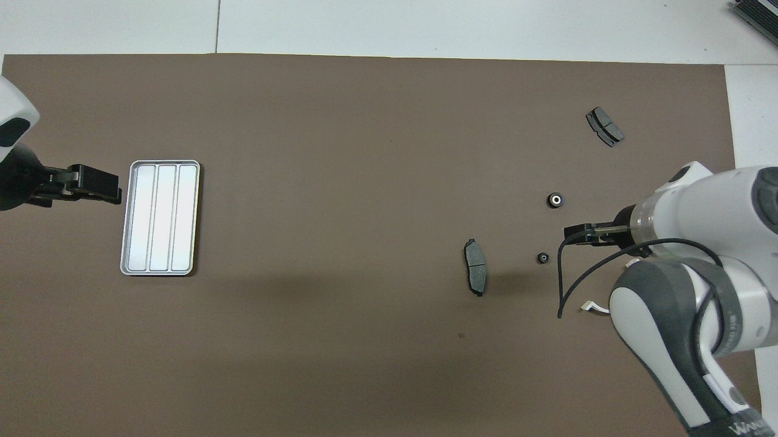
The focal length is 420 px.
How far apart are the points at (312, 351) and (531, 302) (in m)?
0.46
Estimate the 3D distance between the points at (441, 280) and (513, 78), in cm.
47.7
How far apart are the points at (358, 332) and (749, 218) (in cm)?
65.6
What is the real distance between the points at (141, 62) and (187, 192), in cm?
32.3
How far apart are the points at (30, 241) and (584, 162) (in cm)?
117.6
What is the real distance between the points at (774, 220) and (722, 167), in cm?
66.1
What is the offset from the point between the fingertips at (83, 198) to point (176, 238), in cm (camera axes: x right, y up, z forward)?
-3.6, -6.9, 31.0
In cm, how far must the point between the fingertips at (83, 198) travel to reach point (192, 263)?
33.0
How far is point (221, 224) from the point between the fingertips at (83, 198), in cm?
33.2
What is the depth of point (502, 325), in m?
0.85
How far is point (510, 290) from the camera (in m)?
0.86
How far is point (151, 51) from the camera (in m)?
0.93
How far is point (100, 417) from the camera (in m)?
0.81
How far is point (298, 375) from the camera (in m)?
0.84
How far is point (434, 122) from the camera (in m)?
0.91
